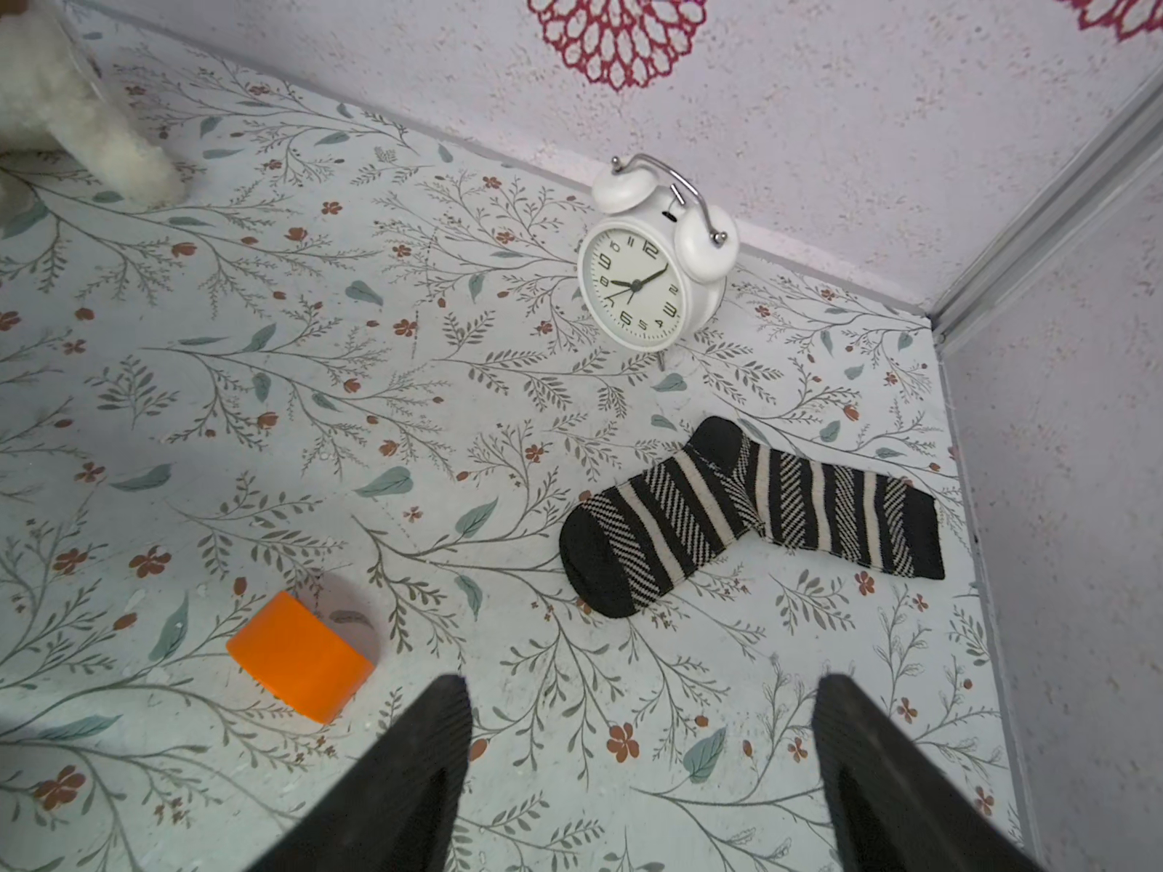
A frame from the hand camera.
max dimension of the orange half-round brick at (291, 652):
61 millimeters
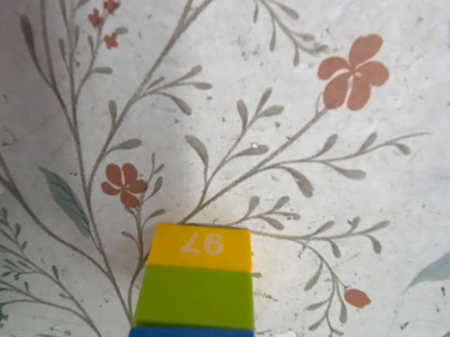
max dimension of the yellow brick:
30 millimeters
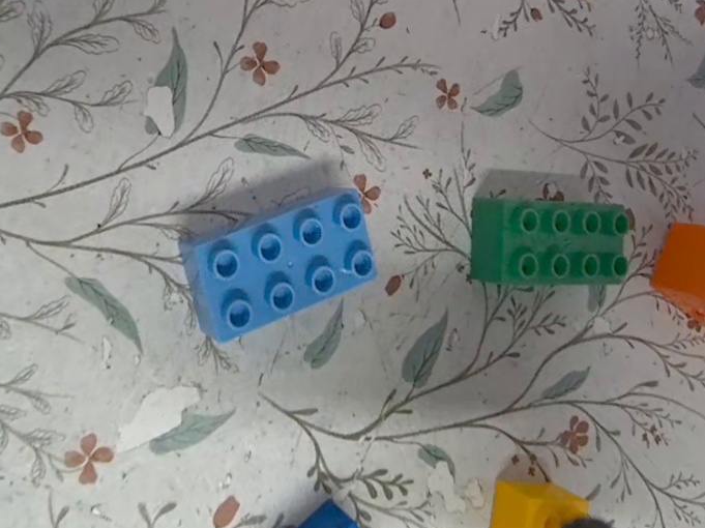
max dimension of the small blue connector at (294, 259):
64 millimeters
